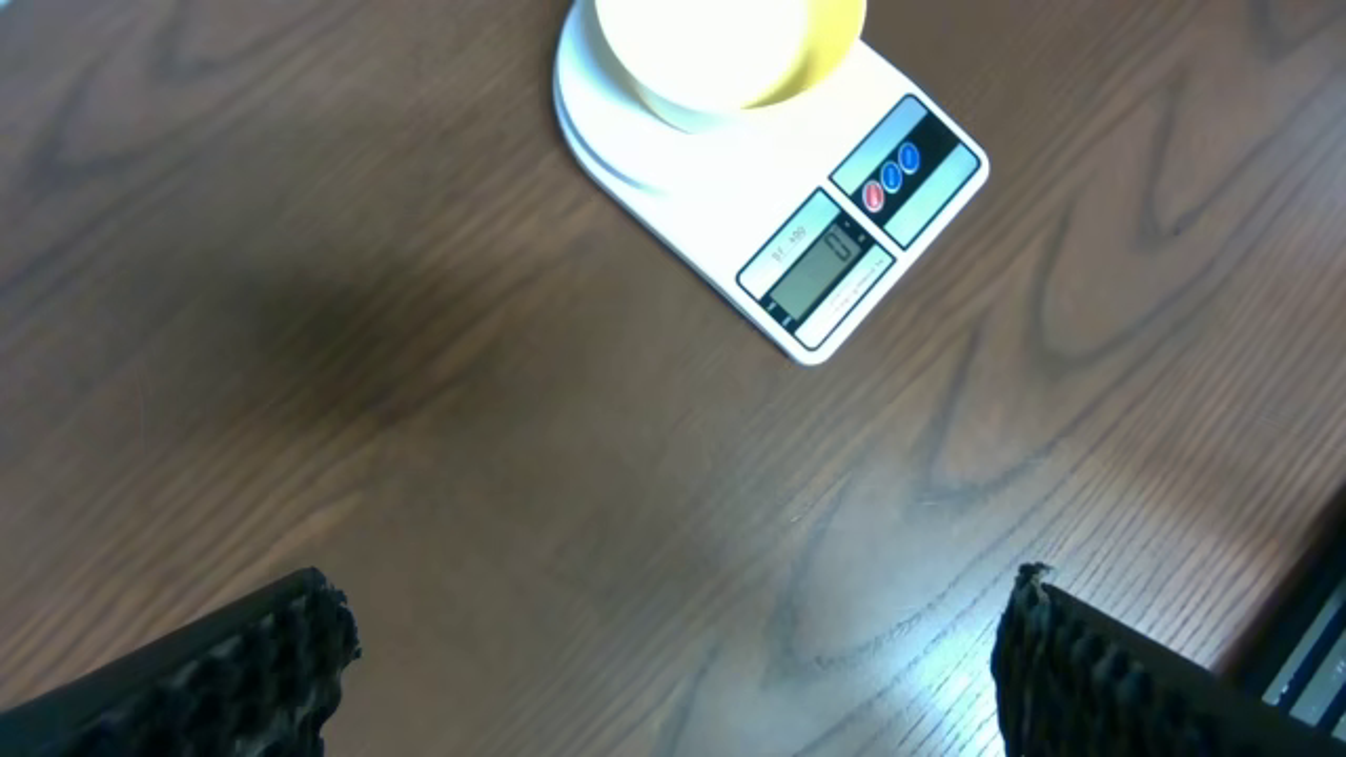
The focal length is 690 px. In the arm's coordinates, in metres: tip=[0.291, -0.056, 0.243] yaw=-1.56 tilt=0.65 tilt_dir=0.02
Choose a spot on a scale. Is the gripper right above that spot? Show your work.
Scale: pixel (802, 198)
Going straight down, the gripper lands at: (681, 543)
Error right in the image ≈ 0.060 m
Error up in the image ≈ 0.172 m
Image right, in the arm's axes = (cos(yaw), sin(yaw)) = (cos(-1.56), sin(-1.56)) = (0.011, -1.000)
Image up, in the arm's axes = (-sin(yaw), cos(yaw)) = (1.000, 0.011)
Move = error right * image right + error up * image up = 0.060 * (0.011, -1.000) + 0.172 * (1.000, 0.011) = (0.173, -0.058) m
Goal = tip + move = (0.291, -0.056) + (0.173, -0.058) = (0.464, -0.114) m
Distance to move = sqrt(0.173^2 + (-0.058)^2) = 0.182 m
Lined up (within 0.02 m)? 0.182 >= 0.02, so no
